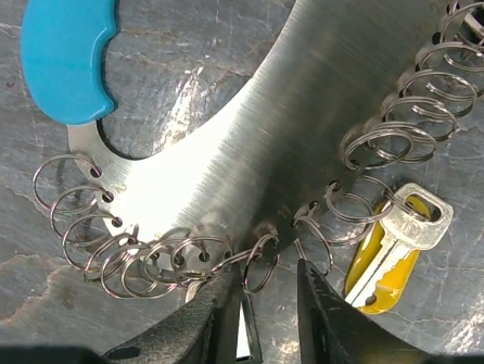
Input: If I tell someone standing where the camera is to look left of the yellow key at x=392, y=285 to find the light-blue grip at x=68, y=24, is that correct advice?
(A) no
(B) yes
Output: (B) yes
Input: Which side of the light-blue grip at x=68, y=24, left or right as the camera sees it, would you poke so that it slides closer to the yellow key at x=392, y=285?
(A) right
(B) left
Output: (B) left
